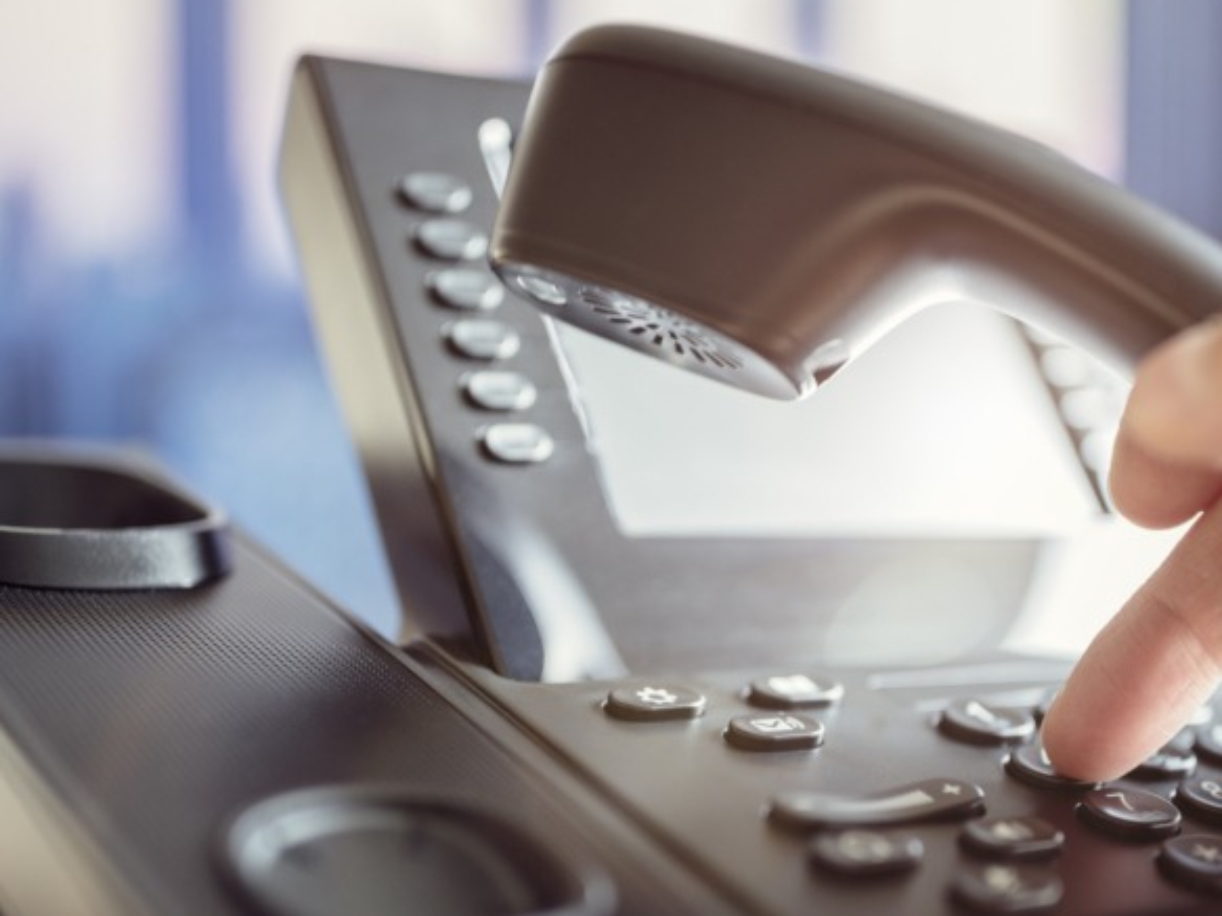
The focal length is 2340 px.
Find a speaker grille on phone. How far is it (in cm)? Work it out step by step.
Pixel: (657, 330)
Edges: (581, 294), (740, 365)
Size in the image = sqrt((740 - 581)^2 + (365 - 294)^2) = 174 px
Actual size ≈ 2.6 cm
Depth = focal length * actual size / size in the image = 2340 * 2.6 / 174 = 35.0 cm
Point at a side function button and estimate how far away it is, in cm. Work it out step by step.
Pixel: (877, 805)
Edges: (768, 814), (979, 797)
Size in the image = sqrt((979 - 768)^2 + (814 - 797)^2) = 212 px
Actual size ≈ 2.8 cm
Depth = focal length * actual size / size in the image = 2340 * 2.8 / 212 = 30.9 cm
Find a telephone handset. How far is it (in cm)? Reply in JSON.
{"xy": [1049, 242], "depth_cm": 32.0}
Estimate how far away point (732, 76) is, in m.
0.328
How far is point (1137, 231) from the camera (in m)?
0.314
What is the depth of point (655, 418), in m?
0.417
